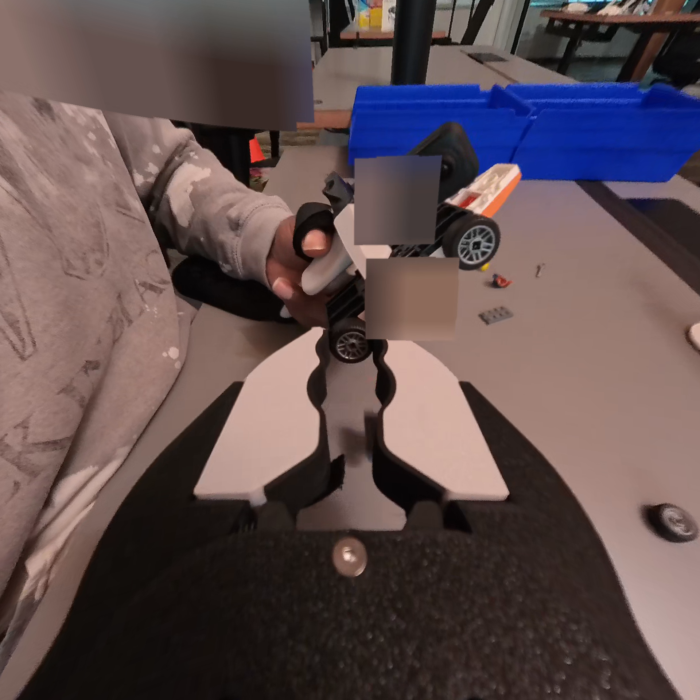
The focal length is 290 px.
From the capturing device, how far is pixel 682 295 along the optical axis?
1.083 feet

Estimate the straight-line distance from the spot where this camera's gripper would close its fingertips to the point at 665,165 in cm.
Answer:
71.3

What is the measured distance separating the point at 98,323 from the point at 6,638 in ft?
0.592

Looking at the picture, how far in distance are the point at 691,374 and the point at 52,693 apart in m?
0.412

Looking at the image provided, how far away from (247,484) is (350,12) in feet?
15.399

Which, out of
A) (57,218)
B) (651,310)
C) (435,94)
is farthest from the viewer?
(435,94)

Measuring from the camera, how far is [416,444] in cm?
7.4

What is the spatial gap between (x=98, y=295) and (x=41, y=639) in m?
0.197

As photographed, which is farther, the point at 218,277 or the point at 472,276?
the point at 472,276

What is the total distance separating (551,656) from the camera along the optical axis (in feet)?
0.130

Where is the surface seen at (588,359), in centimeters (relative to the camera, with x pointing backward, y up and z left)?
(-27.5, -0.9, -22.3)

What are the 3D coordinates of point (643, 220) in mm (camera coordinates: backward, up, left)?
(-439, 194, -439)

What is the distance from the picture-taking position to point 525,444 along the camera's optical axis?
0.242ft

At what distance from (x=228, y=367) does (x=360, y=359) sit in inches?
7.17

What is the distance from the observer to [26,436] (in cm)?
15.6

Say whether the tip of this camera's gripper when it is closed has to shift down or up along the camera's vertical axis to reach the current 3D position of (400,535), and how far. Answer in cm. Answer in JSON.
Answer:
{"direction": "down", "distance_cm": 4.1}

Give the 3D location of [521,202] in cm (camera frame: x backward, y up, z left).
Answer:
(-47.9, 24.0, -28.0)

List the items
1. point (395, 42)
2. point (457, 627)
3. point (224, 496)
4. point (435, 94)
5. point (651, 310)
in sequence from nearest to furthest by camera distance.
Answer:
point (457, 627) → point (224, 496) → point (651, 310) → point (435, 94) → point (395, 42)

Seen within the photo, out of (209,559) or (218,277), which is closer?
(209,559)

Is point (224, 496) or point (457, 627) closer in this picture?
point (457, 627)

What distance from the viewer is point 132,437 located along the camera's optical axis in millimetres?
215

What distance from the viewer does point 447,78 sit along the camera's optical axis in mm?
894

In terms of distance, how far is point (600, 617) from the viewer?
46mm

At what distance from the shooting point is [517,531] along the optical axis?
0.185 feet

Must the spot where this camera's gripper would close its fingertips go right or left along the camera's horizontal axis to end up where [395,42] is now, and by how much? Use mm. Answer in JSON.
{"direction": "right", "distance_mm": 105}

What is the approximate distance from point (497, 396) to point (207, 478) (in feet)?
0.798

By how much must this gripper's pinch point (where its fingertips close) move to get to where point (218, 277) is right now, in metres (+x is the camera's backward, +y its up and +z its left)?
(-0.180, 0.072, 0.145)
